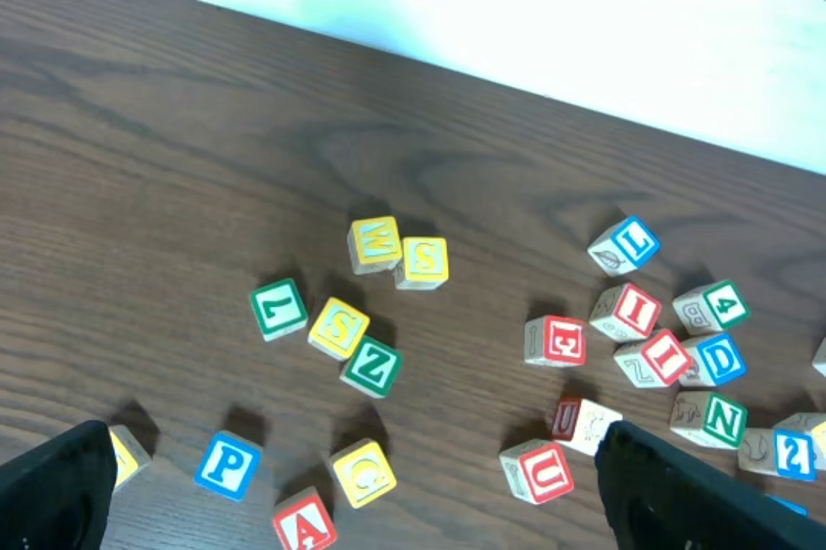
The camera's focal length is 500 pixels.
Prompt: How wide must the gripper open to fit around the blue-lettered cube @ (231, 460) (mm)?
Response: 31 millimeters.

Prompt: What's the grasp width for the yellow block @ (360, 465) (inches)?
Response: 1.1 inches.

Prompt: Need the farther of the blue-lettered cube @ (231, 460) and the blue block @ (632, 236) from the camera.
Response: The blue block.

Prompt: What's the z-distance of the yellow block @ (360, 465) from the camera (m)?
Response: 0.298 meters.

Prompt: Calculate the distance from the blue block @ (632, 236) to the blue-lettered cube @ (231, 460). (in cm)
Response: 31.6 centimeters.

